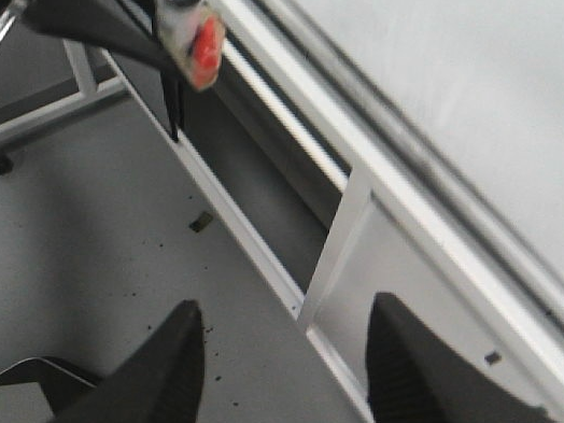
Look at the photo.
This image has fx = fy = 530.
Input: what is distance of the spot at 360,71 to the camera
Output: 30.4 cm
Input: Can you tell how far the spot at 125,309 is from the camera?
Output: 107.7 cm
Input: camera to the spot at 87,356 distance pls
Output: 102.0 cm
